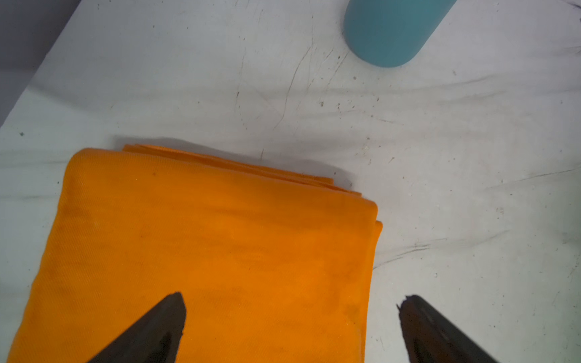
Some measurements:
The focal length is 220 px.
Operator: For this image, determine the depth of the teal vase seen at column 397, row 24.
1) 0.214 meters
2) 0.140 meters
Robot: 1
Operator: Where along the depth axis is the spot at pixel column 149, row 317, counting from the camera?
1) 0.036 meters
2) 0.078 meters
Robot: 2
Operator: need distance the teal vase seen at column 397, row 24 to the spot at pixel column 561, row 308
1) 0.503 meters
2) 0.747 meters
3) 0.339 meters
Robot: 3
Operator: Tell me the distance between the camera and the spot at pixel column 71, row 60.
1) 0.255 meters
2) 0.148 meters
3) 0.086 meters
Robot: 1
